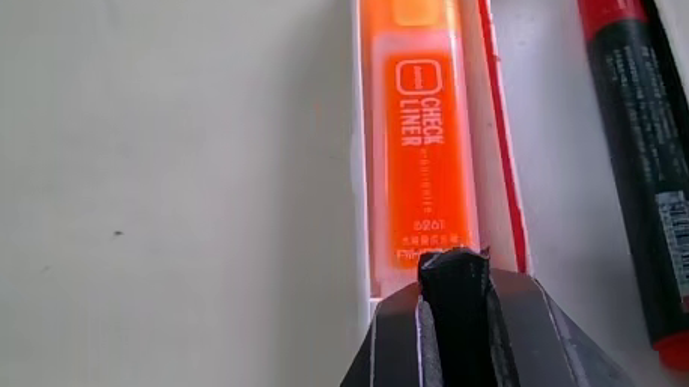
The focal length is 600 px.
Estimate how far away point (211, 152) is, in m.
0.160
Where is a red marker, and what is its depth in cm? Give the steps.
Location: (680, 289)
Endpoints: (615, 169), (681, 150)
Apparent span = sqrt((681 - 615)**2 + (169 - 150)**2) = 69 px
Real span ~ 1.6 cm
Distance = focal length * real span / apparent span = 600 * 1.6 / 69 = 13.9 cm
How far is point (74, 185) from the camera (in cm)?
15.5
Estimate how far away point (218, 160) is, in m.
0.159
